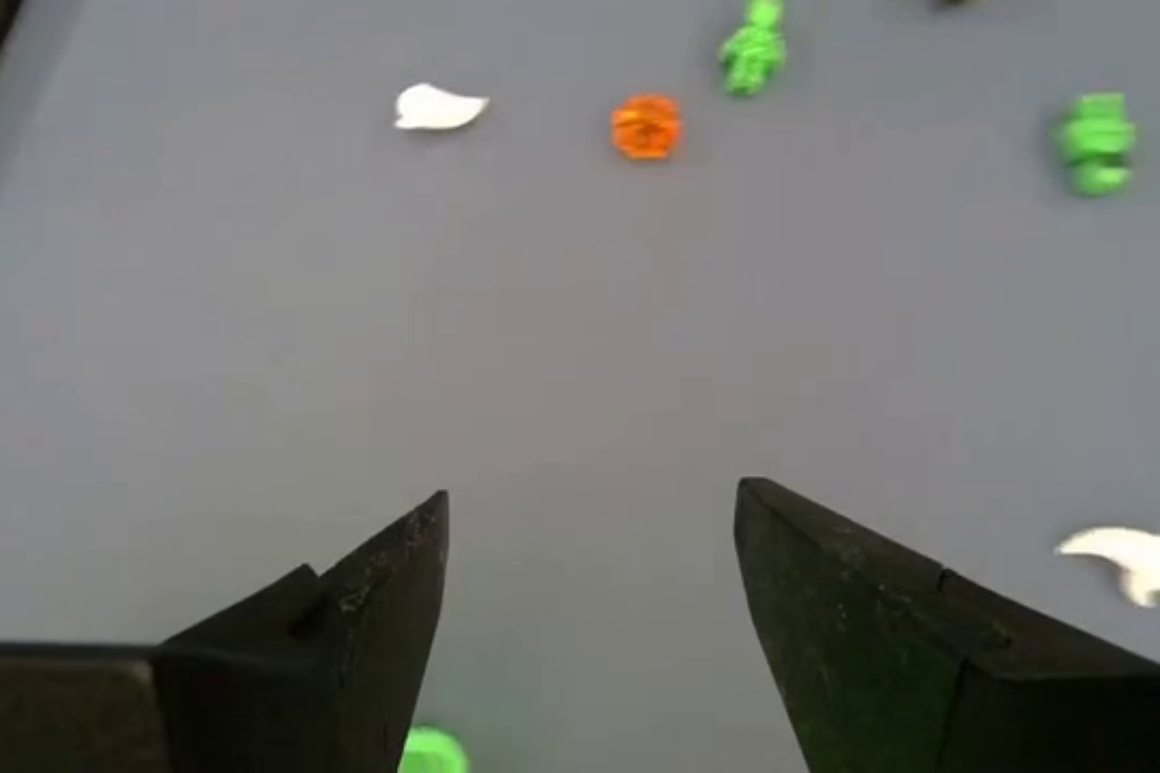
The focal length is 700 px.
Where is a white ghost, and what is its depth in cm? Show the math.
Position in the image: (1154, 557)
Endpoints: (1125, 529), (1125, 595)
Span in pixels = 595 − 529 = 66 px
True span ≈ 2.1 cm
Distance from the camera = focal length × true span / span in pixels = 700 × 2.1 / 66 = 22.3 cm
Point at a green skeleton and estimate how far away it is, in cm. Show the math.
Position in the image: (752, 50)
Endpoints: (722, 47), (785, 47)
Span in pixels = 785 − 722 = 63 px
True span ≈ 2.3 cm
Distance from the camera = focal length × true span / span in pixels = 700 × 2.3 / 63 = 25.6 cm
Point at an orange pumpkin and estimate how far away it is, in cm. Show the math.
Position in the image: (647, 125)
Endpoints: (613, 127), (682, 127)
Span in pixels = 682 − 613 = 69 px
True span ≈ 2.5 cm
Distance from the camera = focal length × true span / span in pixels = 700 × 2.5 / 69 = 25.4 cm
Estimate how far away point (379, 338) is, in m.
0.252
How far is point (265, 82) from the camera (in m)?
0.277
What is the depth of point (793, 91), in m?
0.261
